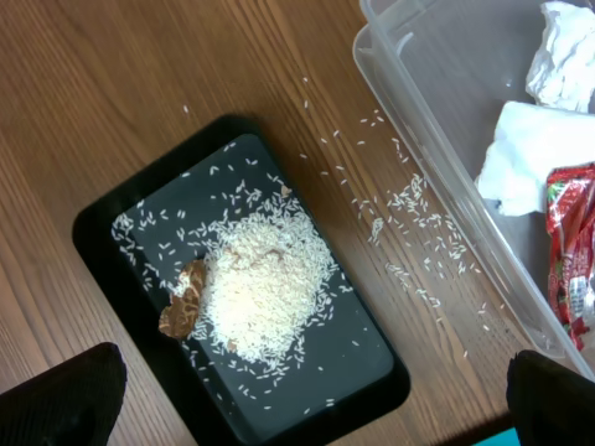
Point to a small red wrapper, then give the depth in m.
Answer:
[575, 236], 0.284 m

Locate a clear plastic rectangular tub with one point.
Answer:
(454, 100)

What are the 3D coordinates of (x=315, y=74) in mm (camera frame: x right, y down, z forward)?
(16, -127, 345)

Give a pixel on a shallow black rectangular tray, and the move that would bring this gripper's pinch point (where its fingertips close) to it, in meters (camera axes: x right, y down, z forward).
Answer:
(347, 359), offset (0.041, 0.088, 0.262)

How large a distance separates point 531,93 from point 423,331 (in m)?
0.214

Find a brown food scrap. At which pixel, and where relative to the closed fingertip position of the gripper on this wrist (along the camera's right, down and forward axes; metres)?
[185,304], offset (-0.101, 0.036, 0.260)

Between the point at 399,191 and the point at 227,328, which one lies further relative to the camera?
the point at 227,328

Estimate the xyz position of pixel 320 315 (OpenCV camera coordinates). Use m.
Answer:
(0.021, 0.082, 0.357)

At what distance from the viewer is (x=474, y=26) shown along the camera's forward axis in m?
0.322

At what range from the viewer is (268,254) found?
14.12 inches

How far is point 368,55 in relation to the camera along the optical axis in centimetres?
33.5

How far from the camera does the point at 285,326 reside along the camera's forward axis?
362 mm

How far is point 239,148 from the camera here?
1.174 feet

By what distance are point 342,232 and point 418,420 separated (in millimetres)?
183

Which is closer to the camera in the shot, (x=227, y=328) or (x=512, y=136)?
(x=512, y=136)

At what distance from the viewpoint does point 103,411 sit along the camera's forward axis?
0.291 feet

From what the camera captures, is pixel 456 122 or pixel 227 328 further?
pixel 227 328

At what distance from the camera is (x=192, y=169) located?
0.366 meters

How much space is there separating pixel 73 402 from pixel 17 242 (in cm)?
39.3

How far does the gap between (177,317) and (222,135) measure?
0.534 ft

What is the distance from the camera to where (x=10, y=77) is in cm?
38.8
